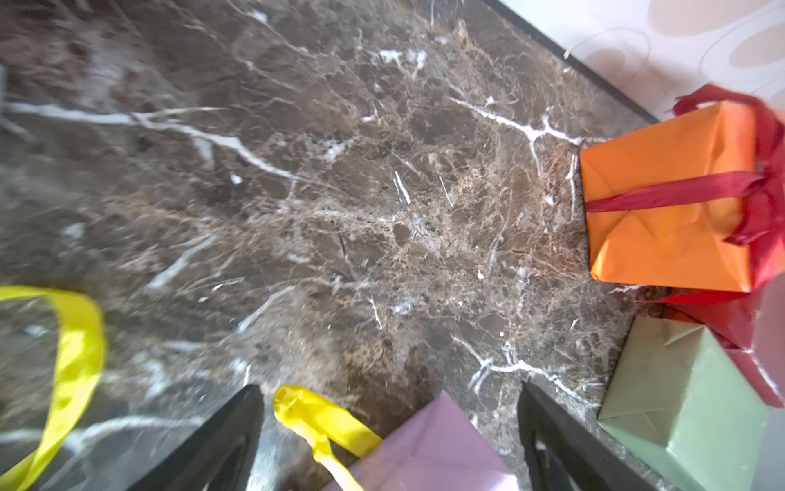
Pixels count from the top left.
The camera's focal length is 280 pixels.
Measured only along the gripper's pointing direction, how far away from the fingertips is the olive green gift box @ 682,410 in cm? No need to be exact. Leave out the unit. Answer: 10
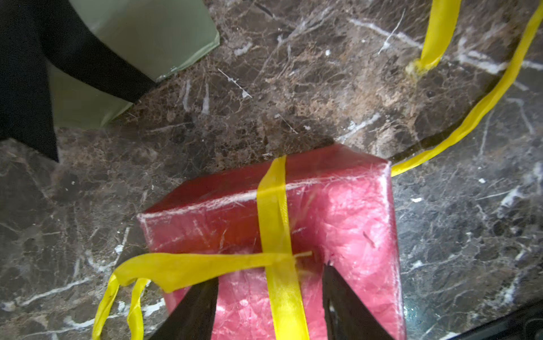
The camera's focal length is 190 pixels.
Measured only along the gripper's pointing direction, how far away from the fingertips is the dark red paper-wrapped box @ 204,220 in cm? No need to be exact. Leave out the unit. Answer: 1
